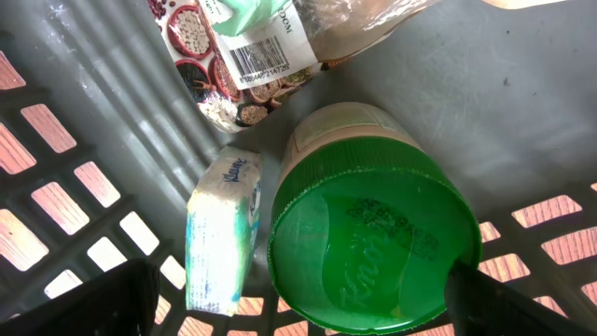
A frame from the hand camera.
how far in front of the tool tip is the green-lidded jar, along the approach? 0.6 centimeters
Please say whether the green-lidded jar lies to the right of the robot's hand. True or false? true
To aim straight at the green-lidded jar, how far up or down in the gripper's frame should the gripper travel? up by 1.4 centimeters
